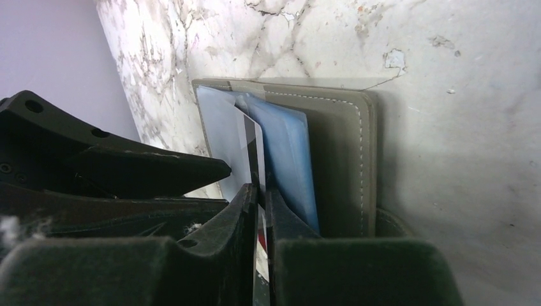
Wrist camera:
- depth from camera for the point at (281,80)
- 12.4 centimetres
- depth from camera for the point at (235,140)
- 16.3 centimetres
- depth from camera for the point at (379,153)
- 9.1 centimetres
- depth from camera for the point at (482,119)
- 6.3 centimetres
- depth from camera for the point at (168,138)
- 38.0 centimetres
